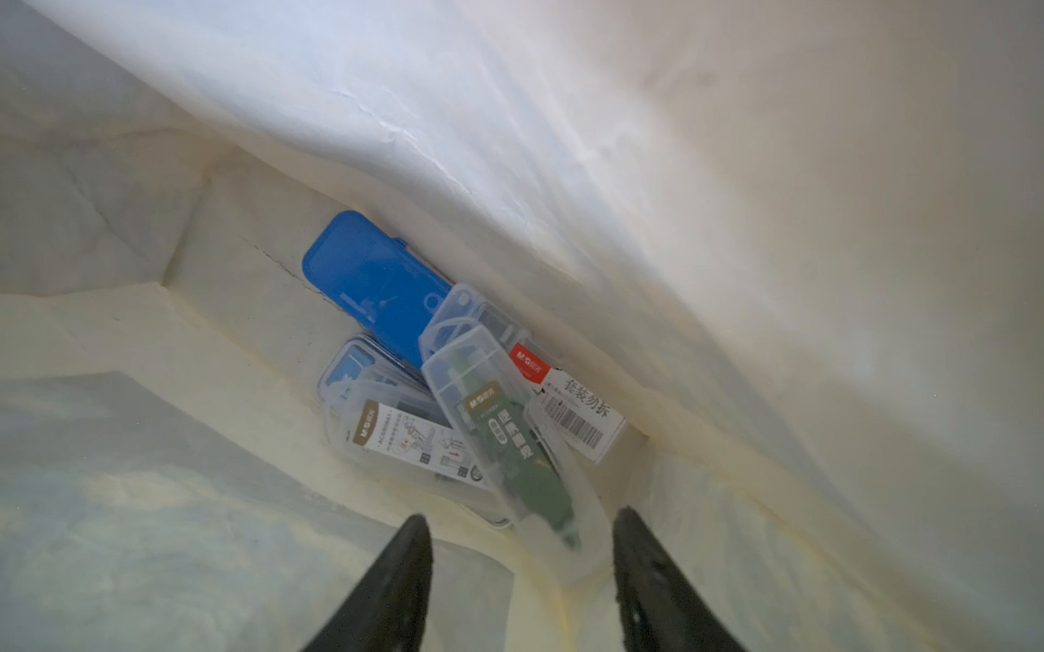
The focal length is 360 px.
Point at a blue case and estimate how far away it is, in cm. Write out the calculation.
Position in the image: (360, 265)
Opposite edges: (323, 232), (428, 322)
Apparent span = √((428 − 323)² + (322 − 232)²) = 138 px
True span ≈ 8.0 cm
Depth = focal length × true span ÷ apparent span = 360 × 8.0 ÷ 138 = 20.9 cm
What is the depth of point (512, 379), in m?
0.191
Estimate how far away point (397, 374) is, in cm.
23.5
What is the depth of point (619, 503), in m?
0.254
